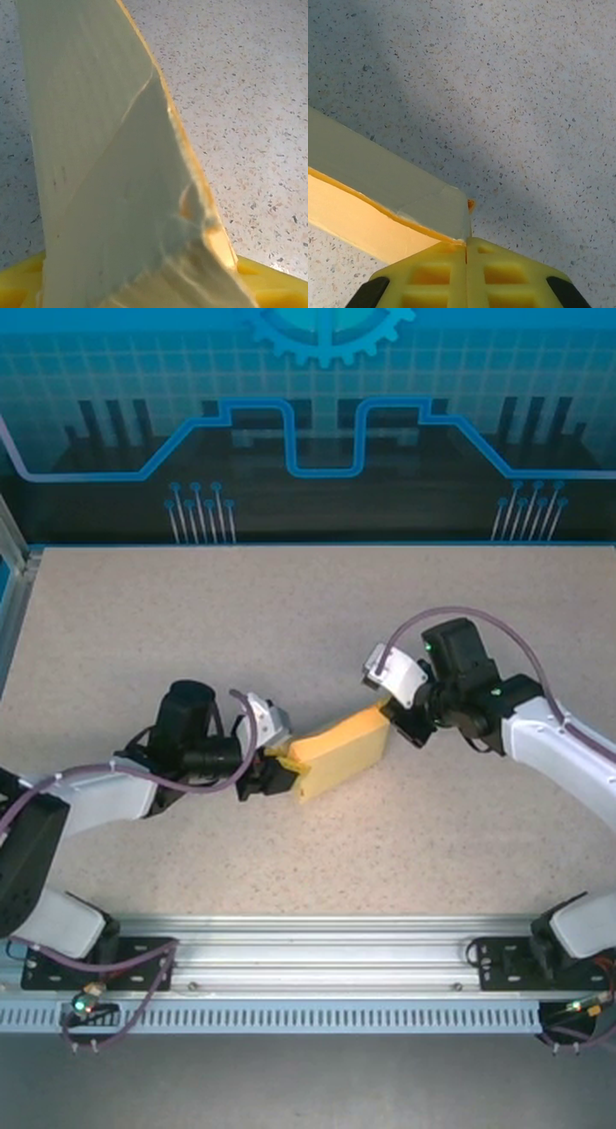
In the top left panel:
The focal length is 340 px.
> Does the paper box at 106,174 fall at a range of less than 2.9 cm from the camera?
No
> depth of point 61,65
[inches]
About 3.5 in
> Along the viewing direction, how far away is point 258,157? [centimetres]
About 26.2 cm
